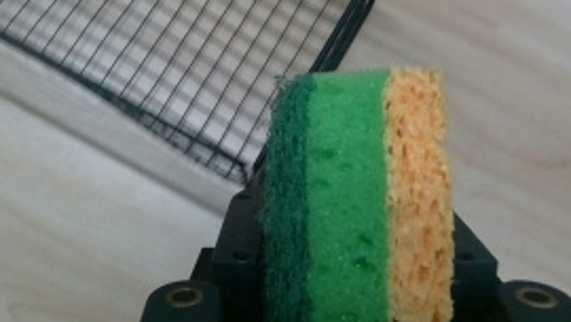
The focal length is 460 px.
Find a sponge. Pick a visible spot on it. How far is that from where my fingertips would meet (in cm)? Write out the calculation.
Where the fingertips would meet: at (331, 219), depth ≈ 11.2 cm
Sponge: at (360, 251), depth ≈ 6.4 cm
Ahead = object depth - fingertip depth = 6.4 - 11.2 = -4.8 cm
Right of the fingertips ≈ 0.0 cm
Down from the fingertips ≈ 0.2 cm
Distance = √(ahead² + right² + down²) = √((-4.8)² + 0.0² + 0.2²) = 4.8 cm
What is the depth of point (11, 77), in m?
0.261
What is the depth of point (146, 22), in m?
0.272
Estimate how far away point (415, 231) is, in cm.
6.4
